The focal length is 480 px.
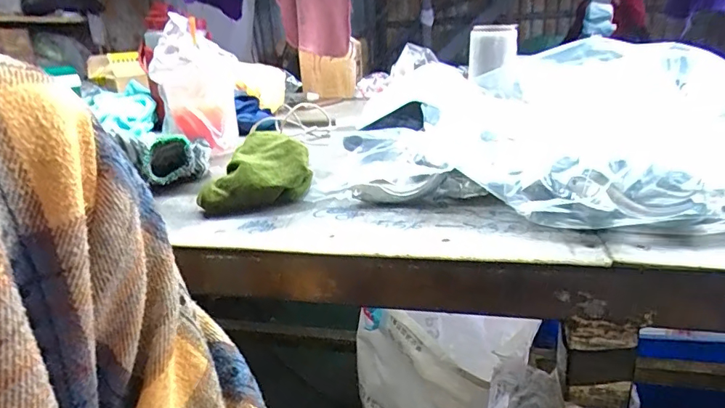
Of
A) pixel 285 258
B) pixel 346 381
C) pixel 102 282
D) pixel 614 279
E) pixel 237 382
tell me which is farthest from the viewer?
pixel 346 381

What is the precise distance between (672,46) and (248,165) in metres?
0.420

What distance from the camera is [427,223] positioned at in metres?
0.447

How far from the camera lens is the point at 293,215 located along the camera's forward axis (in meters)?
0.493

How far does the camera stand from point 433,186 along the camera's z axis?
0.512 meters

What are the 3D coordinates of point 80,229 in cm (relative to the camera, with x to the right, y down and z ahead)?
(-11.4, 1.0, 19.6)

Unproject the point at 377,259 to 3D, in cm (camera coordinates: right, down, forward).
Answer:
(1.2, 4.6, 40.1)

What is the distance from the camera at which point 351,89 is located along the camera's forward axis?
1435 mm

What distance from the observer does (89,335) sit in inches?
7.97

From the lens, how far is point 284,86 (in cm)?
125.1

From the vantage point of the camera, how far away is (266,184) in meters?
0.500

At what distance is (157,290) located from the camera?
23.9 cm

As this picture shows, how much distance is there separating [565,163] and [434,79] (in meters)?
0.542

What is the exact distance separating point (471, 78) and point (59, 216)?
775 millimetres

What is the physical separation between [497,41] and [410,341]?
487 mm

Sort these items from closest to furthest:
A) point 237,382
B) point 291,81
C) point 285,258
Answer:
point 237,382, point 285,258, point 291,81

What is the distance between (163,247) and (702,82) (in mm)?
511

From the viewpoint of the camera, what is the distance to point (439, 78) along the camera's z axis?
3.170ft

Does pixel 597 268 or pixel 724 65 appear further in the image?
pixel 724 65

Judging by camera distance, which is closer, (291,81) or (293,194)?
(293,194)

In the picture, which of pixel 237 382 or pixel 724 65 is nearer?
pixel 237 382

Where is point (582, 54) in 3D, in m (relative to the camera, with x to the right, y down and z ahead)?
(0.232, -0.157, 0.508)

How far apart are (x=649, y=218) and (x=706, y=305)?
0.250ft
